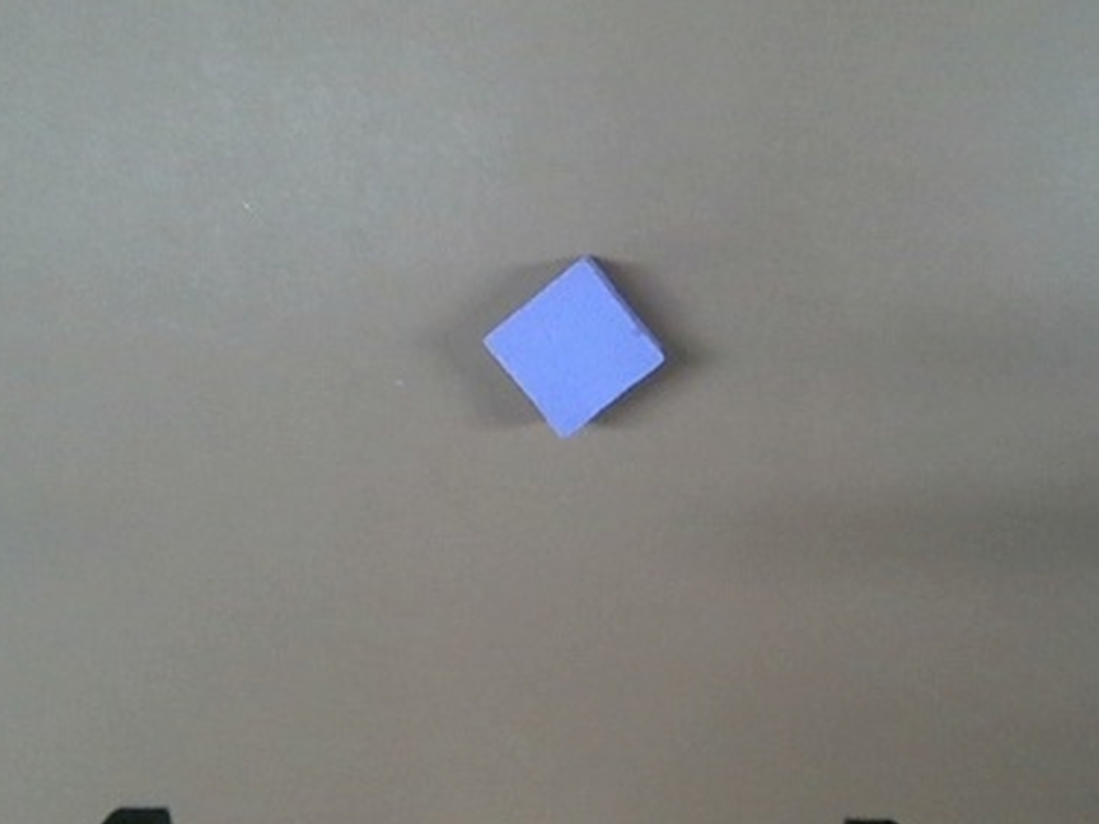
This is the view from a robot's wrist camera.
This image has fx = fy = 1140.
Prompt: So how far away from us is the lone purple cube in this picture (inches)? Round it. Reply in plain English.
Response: The lone purple cube appears at a camera distance of 20 inches.

